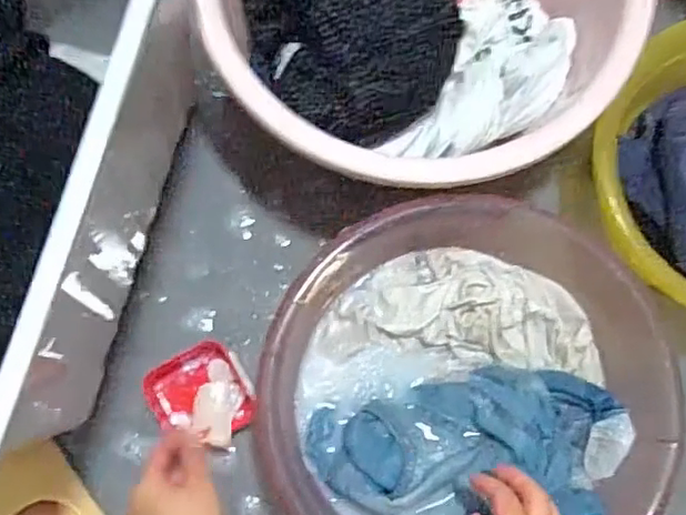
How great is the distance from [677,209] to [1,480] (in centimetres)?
66.6

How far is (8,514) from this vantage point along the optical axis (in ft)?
1.75

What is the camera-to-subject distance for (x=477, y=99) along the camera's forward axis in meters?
0.65

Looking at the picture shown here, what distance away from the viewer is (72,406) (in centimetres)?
59.1

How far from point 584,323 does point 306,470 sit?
0.28 m

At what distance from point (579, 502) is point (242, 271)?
384mm

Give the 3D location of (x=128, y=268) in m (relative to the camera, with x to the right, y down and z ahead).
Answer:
(-0.214, 0.012, 0.642)

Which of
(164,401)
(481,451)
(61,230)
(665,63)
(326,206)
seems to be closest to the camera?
(61,230)

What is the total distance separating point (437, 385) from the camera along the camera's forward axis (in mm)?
591

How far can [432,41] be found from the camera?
2.106ft

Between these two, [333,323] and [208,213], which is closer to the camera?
[333,323]

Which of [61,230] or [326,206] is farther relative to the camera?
[326,206]

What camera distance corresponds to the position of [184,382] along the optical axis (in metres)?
0.63

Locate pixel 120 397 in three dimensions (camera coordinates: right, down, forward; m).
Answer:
(-0.222, 0.140, 0.629)

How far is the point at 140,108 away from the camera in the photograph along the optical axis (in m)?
0.64

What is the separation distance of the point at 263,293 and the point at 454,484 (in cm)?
26.7

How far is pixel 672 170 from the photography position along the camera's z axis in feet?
2.17

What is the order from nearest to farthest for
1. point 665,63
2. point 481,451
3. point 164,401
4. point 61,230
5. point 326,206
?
1. point 61,230
2. point 481,451
3. point 164,401
4. point 326,206
5. point 665,63

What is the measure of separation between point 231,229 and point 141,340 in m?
0.14

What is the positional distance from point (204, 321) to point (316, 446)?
17.6 centimetres

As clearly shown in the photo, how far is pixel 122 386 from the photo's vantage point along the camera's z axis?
631mm

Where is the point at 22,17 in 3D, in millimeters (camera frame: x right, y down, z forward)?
(-287, -212, 596)
